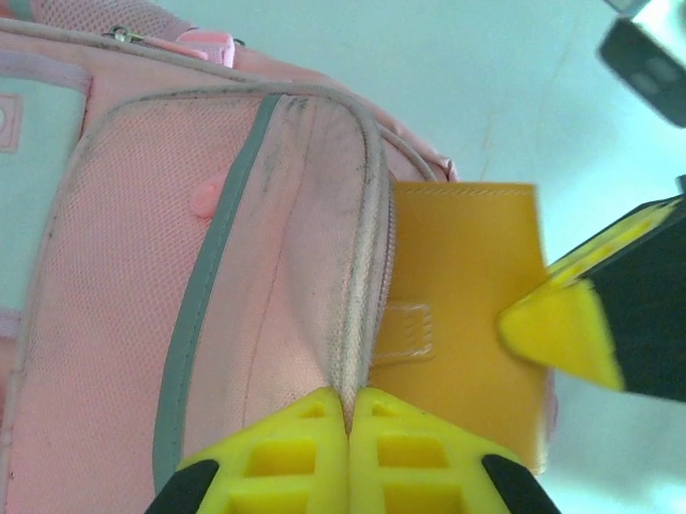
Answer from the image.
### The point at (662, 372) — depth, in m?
The point at (662, 372) has a depth from the camera of 0.113 m.

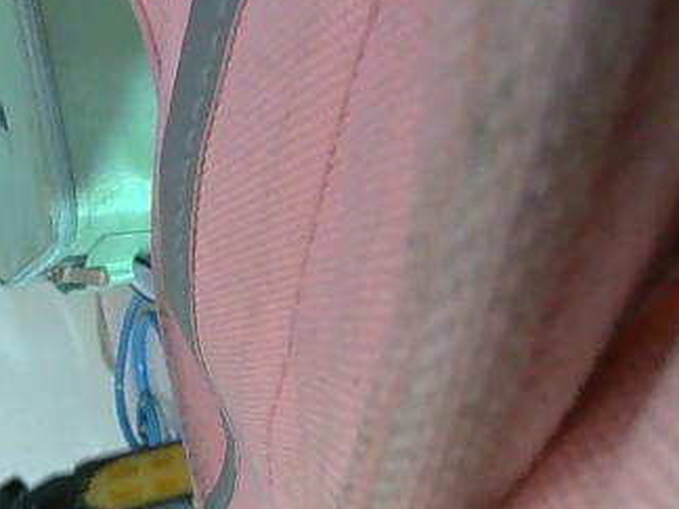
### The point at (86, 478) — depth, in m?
The point at (86, 478) has a depth from the camera of 0.251 m.

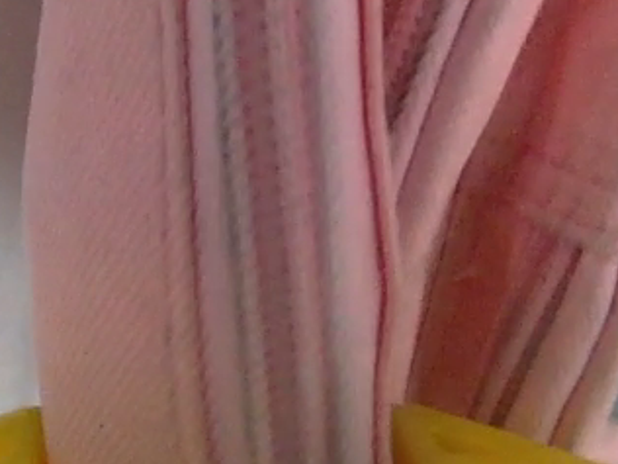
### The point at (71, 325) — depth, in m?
The point at (71, 325) has a depth from the camera of 0.073 m.

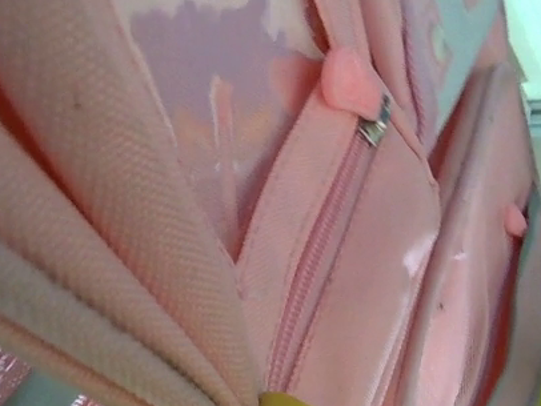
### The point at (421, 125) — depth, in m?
The point at (421, 125) has a depth from the camera of 0.197 m.

